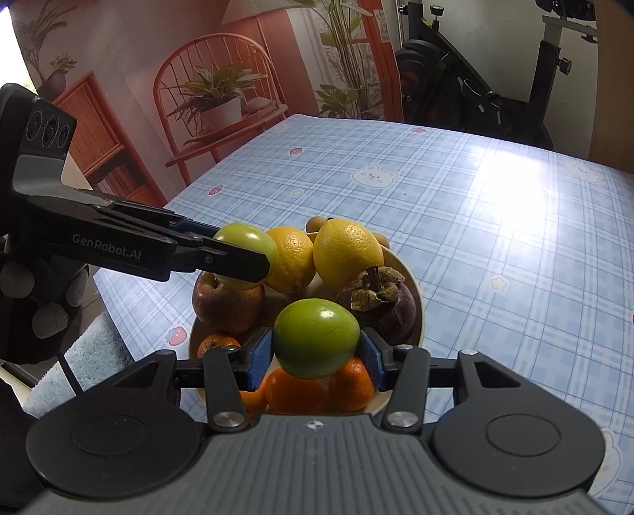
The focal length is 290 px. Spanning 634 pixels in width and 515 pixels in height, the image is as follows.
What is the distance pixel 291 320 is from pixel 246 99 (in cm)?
98.5

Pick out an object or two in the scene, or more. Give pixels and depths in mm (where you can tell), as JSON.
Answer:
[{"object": "red apple", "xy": [228, 303], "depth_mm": 232}, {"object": "cream bowl", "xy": [414, 285]}, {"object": "purple mangosteen", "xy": [390, 305], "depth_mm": 184}]

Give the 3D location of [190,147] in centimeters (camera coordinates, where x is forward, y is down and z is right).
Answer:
(91.0, -39.7, -43.4)

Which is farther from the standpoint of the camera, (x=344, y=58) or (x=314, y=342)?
(x=344, y=58)

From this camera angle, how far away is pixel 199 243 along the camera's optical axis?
152mm

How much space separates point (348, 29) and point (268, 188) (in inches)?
34.79

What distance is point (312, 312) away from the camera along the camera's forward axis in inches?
5.40

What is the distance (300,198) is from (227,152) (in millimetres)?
716

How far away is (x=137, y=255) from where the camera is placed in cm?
11.7

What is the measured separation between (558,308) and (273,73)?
1.042 meters

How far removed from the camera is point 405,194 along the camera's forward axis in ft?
1.144

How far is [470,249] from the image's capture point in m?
0.263

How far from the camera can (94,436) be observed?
0.039 m

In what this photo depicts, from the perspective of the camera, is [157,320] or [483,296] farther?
[157,320]

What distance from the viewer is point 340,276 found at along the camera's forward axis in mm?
233

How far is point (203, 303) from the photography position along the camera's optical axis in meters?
0.232

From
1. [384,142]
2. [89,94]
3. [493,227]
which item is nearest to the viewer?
[493,227]

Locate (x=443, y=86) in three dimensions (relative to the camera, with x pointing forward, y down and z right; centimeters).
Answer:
(96.6, -70.9, 52.1)
